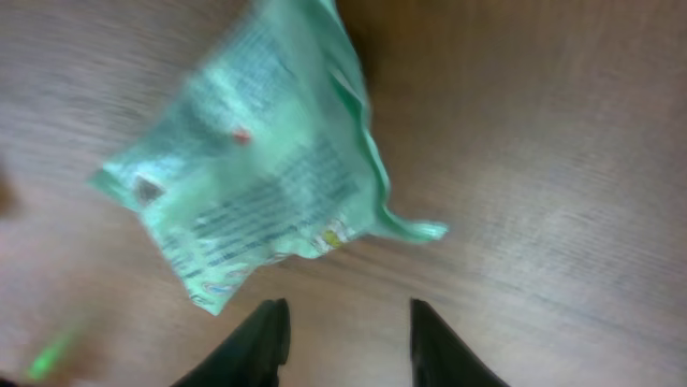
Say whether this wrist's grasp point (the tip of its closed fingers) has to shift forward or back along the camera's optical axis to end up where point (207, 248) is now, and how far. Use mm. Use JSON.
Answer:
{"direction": "forward", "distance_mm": 22}

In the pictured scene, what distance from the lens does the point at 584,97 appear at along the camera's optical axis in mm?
106

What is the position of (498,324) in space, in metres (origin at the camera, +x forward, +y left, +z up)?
(0.169, -0.077, -0.064)

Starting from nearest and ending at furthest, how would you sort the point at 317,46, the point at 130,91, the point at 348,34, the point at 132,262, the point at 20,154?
the point at 317,46 → the point at 348,34 → the point at 130,91 → the point at 20,154 → the point at 132,262

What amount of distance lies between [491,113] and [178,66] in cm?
11.0

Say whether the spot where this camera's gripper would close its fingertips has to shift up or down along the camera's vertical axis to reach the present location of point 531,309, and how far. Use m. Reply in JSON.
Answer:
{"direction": "down", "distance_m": 0.019}

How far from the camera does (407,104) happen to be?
117mm

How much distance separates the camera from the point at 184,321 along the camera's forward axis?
0.22m

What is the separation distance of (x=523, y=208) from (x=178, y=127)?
12.6 centimetres

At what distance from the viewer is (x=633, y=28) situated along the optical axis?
9.4 cm

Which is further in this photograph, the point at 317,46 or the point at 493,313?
the point at 493,313

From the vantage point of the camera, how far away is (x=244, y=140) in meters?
0.10

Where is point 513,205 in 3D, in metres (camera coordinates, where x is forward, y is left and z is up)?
(0.131, -0.065, -0.005)

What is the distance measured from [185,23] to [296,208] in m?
0.07

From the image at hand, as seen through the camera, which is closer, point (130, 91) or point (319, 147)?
point (319, 147)

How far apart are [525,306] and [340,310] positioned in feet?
0.29

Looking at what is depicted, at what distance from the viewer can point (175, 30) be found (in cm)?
11.7

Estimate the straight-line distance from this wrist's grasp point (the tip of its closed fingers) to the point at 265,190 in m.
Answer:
0.04

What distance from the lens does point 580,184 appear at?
0.398ft

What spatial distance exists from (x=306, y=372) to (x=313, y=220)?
17.4cm

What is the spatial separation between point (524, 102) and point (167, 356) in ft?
0.91

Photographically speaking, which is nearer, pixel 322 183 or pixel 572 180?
pixel 322 183

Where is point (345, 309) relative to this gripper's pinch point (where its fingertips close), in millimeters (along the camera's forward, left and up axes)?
(89, -3, -27)

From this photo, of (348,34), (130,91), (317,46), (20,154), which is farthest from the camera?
(20,154)

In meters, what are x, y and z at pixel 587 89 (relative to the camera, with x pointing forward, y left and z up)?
(0.104, -0.075, 0.031)

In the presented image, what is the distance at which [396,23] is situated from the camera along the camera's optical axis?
0.340 ft

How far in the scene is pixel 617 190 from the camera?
0.394ft
